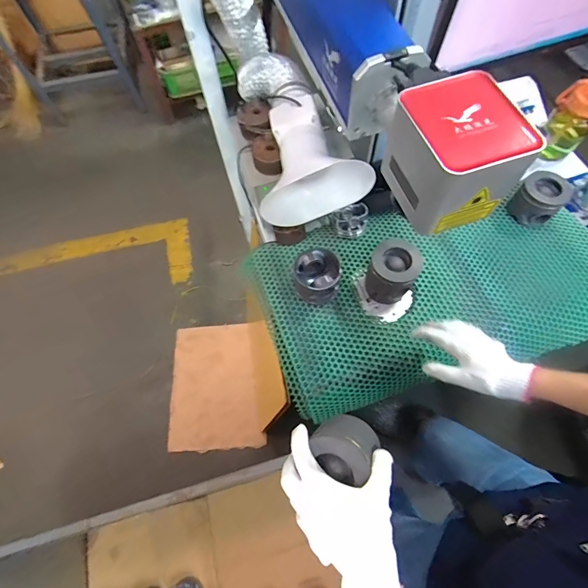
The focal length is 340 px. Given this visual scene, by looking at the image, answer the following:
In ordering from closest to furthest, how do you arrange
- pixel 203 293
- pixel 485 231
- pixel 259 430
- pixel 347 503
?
pixel 347 503
pixel 485 231
pixel 259 430
pixel 203 293

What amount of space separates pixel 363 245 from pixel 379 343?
0.729ft

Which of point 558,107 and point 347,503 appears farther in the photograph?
point 558,107

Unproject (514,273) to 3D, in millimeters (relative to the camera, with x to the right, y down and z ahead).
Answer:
(464, -42, 722)

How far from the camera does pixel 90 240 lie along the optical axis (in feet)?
5.881

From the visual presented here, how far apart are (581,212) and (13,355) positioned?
2.228m

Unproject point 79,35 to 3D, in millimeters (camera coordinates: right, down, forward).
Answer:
(-1272, -1534, 2041)

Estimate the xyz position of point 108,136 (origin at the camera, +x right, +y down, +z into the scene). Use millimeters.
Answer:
(-1123, -955, 2082)

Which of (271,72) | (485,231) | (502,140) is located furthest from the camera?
(485,231)

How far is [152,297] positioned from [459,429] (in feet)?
5.453

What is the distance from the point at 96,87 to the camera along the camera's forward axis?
193.3 centimetres

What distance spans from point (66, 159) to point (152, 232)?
928mm

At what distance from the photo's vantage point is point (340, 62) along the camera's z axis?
0.452 metres

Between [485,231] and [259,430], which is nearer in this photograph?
[485,231]

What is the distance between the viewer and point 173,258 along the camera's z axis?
5.670 feet

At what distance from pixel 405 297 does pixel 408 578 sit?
0.456 meters

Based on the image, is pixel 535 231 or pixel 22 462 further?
pixel 22 462

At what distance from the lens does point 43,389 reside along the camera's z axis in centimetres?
159.8

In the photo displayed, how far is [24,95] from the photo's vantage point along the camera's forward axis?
1.931m

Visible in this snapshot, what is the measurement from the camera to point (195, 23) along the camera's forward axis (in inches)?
22.65

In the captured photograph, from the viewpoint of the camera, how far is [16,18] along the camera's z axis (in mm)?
1878

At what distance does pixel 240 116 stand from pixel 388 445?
1238 millimetres

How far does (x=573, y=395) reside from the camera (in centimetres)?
43.4
